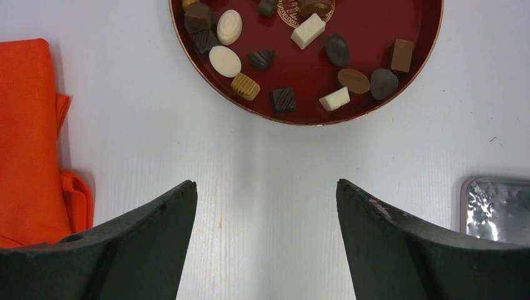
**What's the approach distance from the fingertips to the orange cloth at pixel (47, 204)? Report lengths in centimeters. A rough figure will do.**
5

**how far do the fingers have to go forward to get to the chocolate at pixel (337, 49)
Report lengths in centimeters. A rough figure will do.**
19

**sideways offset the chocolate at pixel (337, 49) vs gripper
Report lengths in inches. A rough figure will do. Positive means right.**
3

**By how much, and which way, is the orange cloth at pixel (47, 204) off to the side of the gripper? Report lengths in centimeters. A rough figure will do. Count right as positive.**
-22

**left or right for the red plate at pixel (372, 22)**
right

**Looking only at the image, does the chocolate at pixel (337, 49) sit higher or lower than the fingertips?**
higher

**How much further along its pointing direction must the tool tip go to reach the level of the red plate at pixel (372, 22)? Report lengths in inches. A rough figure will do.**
9

